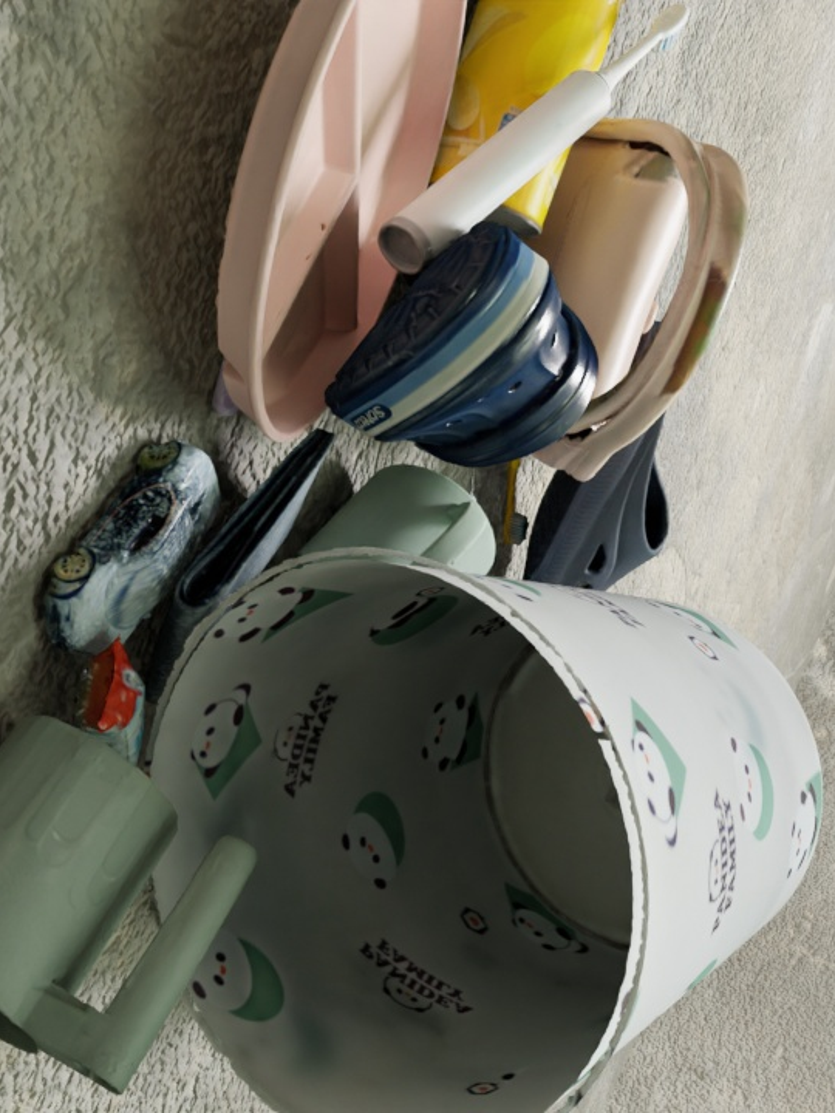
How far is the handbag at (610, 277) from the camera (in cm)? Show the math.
Edges: (681, 130), (556, 471)
Actual size across the line of sight: about 18.9 cm
Size in the image = sqrt((681 - 556)^2 + (471 - 130)^2) = 363 px
Focal length: about 1420 px
Depth = focal length * actual size / size in the image = 1420 * 18.9 / 363 = 73.9 cm
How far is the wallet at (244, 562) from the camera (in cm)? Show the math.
Edges: (333, 438), (143, 671)
Actual size across the line of sight: about 13.7 cm
Size in the image = sqrt((333 - 143)^2 + (671 - 438)^2) = 301 px
Depth = focal length * actual size / size in the image = 1420 * 13.7 / 301 = 64.6 cm
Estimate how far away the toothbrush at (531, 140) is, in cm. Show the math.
Edges: (386, 261), (687, 15)
Actual size across the line of sight: about 18.0 cm
Size in the image = sqrt((687 - 386)^2 + (261 - 15)^2) = 389 px
Depth = focal length * actual size / size in the image = 1420 * 18.0 / 389 = 65.7 cm
